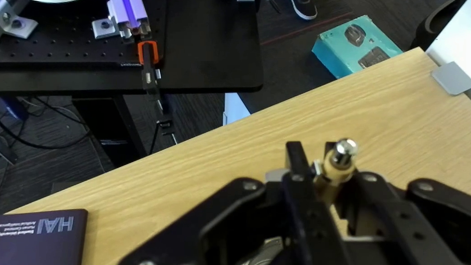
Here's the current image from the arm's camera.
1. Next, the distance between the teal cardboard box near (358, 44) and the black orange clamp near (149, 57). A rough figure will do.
531 millimeters.
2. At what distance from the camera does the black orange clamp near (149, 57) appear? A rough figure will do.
489 millimeters.
